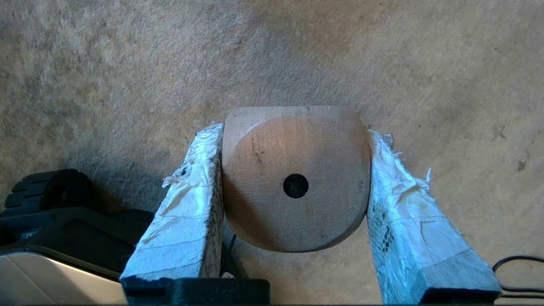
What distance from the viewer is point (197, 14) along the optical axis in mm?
421

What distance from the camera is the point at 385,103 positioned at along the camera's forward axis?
480mm

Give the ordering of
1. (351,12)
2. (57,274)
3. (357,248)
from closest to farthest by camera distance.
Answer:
(57,274) → (351,12) → (357,248)

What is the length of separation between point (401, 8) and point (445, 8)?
2.59 inches

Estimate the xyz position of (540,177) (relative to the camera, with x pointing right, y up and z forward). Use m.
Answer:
(0.487, -0.045, 0.548)

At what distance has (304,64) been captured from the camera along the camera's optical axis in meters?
0.452

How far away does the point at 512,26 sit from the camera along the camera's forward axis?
0.450 m

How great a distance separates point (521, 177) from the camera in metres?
0.546

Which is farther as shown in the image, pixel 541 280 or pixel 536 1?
pixel 541 280

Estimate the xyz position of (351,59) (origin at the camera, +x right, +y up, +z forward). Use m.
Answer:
(0.120, 0.140, 0.454)

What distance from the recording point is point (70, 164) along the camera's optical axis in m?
0.490

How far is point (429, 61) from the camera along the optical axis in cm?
46.1

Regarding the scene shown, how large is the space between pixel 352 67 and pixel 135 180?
0.400 meters

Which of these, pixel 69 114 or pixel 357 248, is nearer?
pixel 69 114

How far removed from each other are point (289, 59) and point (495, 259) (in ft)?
1.911

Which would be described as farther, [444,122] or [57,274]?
[444,122]

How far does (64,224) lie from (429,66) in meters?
0.529

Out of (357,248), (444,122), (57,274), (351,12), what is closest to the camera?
(57,274)

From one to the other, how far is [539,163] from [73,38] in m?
0.794

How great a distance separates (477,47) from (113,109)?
56.9 cm

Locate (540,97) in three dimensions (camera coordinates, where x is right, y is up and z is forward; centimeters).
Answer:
(43.7, 9.0, 49.3)

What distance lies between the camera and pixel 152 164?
496mm

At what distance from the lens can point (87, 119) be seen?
46.5 centimetres
